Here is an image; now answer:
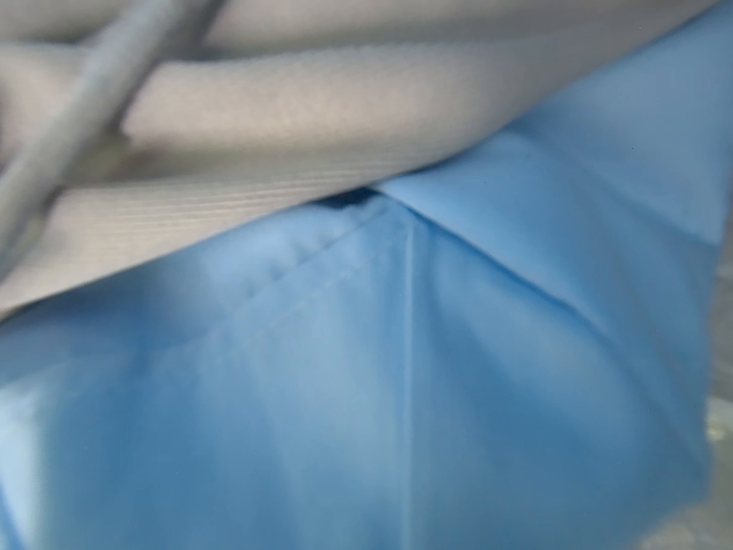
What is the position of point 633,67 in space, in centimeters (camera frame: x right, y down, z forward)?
(5.1, -3.7, 5.8)

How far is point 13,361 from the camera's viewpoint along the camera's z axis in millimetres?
51

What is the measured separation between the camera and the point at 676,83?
5.8 centimetres

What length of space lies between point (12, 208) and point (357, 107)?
0.053 meters

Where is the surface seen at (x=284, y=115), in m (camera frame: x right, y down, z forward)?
(-0.013, -0.023, 0.047)

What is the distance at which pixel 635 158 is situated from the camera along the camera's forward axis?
0.195 ft

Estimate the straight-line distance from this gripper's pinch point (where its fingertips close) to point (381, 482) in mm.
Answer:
49

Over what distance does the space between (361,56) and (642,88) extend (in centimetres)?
5.5

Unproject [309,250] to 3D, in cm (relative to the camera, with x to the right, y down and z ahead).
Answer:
(-1.0, -0.4, 5.4)

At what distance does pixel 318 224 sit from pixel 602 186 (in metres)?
0.055

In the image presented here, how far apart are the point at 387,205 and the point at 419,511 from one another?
1.81 inches

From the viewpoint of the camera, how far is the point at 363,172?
5.1 centimetres

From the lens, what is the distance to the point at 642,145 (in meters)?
0.059

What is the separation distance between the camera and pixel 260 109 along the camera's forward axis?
0.047 metres

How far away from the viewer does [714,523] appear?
0.237 feet

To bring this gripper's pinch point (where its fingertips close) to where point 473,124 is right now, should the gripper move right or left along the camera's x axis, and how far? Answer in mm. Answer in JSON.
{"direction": "right", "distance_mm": 19}

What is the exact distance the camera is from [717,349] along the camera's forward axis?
71mm

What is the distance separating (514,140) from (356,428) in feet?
0.181

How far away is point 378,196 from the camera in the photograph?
0.176ft

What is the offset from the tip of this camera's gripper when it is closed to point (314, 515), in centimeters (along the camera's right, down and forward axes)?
(-0.8, -1.2, -4.6)
